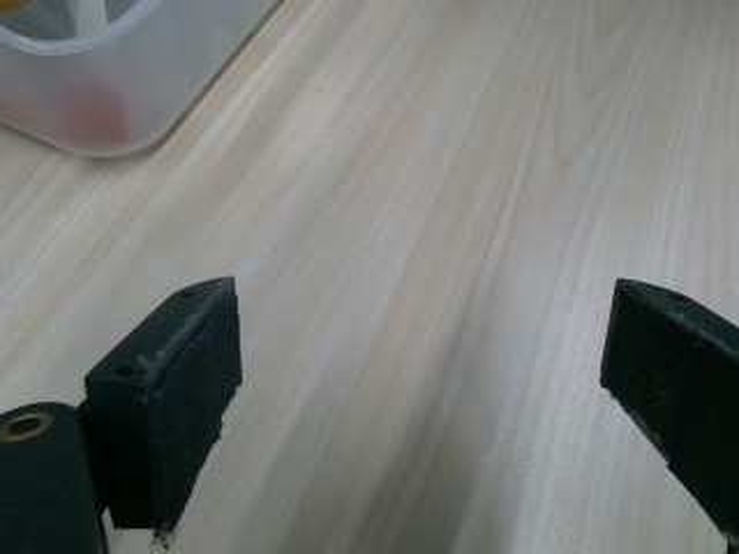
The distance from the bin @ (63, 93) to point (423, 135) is 110 mm.
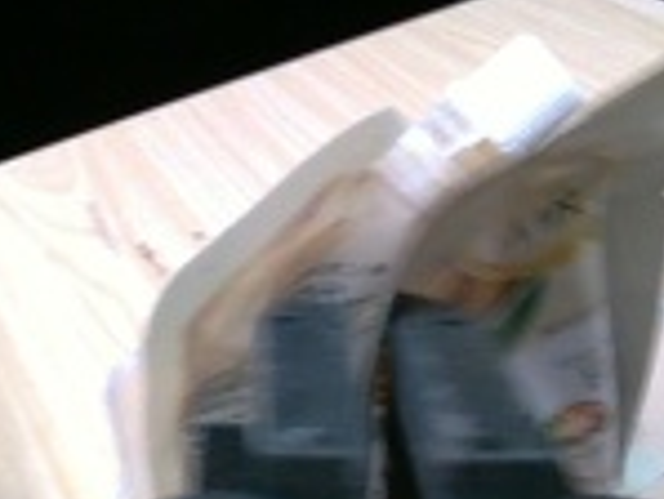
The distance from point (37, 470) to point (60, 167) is 199 mm.
